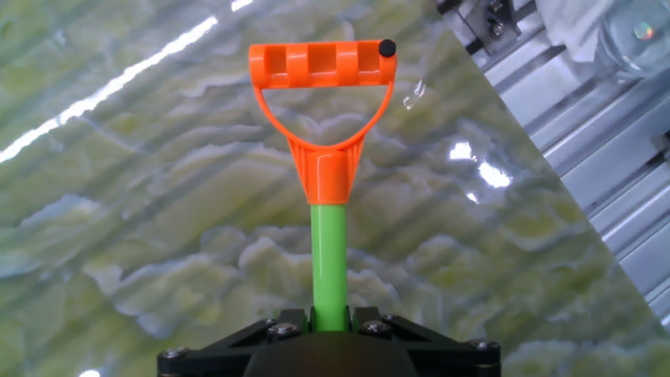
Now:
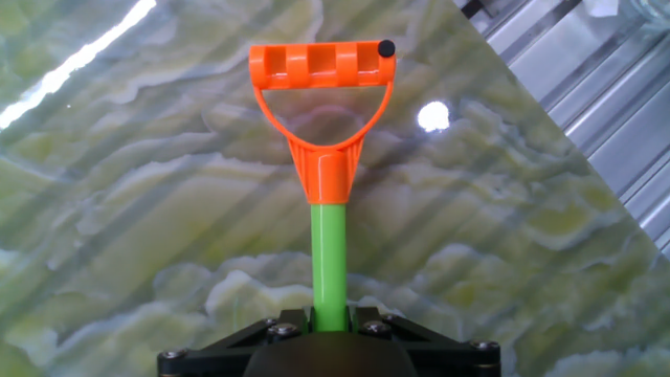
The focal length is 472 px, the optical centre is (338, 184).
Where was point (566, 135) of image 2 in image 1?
[544, 156]
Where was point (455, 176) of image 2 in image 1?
[448, 180]
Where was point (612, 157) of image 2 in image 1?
[583, 179]
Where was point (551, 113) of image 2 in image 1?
[532, 137]
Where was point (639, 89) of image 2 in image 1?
[610, 125]
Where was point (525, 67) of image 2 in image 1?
[514, 97]
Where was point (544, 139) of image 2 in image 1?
[525, 158]
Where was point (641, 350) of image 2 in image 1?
[594, 343]
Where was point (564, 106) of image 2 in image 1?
[545, 132]
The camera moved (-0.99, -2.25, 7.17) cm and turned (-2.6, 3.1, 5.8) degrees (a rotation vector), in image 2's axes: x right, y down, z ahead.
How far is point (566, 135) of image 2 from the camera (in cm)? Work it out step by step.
In image 1: (544, 156)
Lens distortion: small
Without the rotation = (544, 156) rotated by (2.6, -3.1, -5.8) degrees = (510, 116)
Disparity in x = 510 - 566 = -56 px
Pixels from centre = 510 - 338 = 172 px
Depth = (focal length * move right - pixels from centre * move ahead) / disparity = (472 * (-0.99) - 172 * 7.17) / (-56) = (-467.28 - 1233.24) / (-56) = -1700.52 / (-56) = 30.4 cm
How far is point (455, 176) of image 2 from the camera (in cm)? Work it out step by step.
In image 1: (448, 180)
Lens distortion: small
Without the rotation = (448, 180) rotated by (2.6, -3.1, -5.8) degrees = (420, 149)
Disparity in x = 420 - 455 = -35 px
Pixels from centre = 420 - 338 = 82 px
Depth = (focal length * move right - pixels from centre * move ahead) / disparity = (472 * (-0.99) - 82 * 7.17) / (-35) = (-467.28 - 587.94) / (-35) = -1055.22 / (-35) = 30.1 cm
